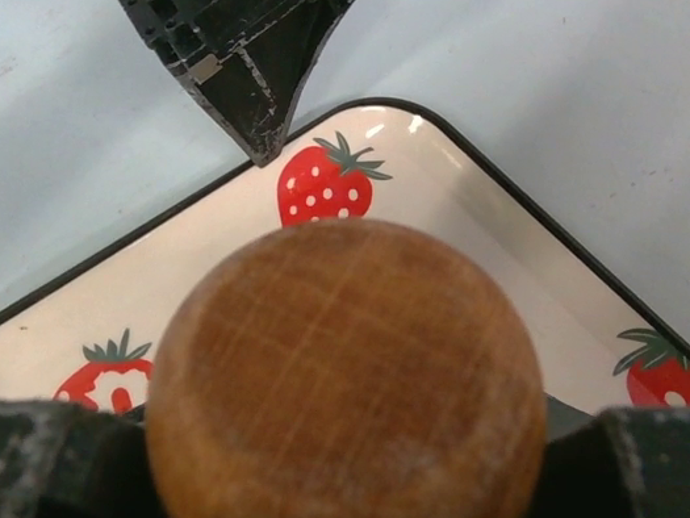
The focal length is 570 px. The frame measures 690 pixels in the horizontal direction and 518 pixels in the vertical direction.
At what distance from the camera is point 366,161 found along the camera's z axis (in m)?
0.290

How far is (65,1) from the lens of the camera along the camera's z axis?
328mm

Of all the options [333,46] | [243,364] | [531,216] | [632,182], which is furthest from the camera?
[333,46]

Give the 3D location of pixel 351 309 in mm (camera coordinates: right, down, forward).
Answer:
(1, 6, 70)

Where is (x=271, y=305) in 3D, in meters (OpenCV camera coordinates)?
(-0.009, 0.006, 0.071)

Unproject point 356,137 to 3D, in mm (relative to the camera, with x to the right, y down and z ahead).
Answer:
(6, -64, 295)

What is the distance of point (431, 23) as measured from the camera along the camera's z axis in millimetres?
346

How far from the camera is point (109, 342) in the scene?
239mm

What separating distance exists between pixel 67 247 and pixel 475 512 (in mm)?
248

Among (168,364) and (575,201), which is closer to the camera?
(168,364)

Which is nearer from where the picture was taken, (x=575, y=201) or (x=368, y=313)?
(x=368, y=313)

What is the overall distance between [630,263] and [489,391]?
252 millimetres

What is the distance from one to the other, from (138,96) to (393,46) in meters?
0.148

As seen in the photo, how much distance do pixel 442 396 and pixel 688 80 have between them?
369mm

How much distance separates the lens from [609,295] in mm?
270

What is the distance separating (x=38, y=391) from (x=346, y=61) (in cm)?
22.9

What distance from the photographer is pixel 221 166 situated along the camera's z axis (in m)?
0.287

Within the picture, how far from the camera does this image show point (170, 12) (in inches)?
7.10

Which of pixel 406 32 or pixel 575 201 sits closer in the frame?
pixel 575 201

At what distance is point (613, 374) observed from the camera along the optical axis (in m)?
0.253

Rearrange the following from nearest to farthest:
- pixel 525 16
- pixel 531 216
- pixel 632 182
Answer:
pixel 531 216
pixel 632 182
pixel 525 16

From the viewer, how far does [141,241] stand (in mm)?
258
